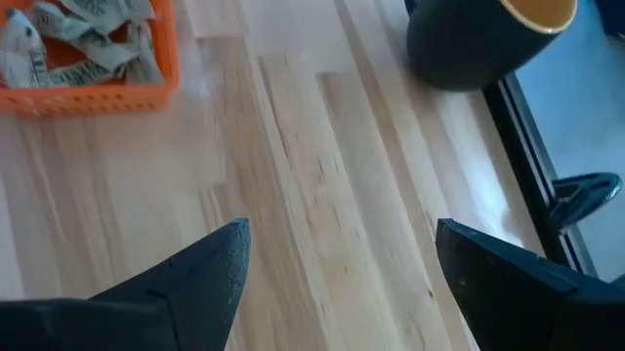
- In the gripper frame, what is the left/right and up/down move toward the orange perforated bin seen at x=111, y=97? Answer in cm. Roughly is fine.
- 13 cm left and 4 cm up
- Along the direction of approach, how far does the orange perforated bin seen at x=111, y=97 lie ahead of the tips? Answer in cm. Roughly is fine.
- ~9 cm
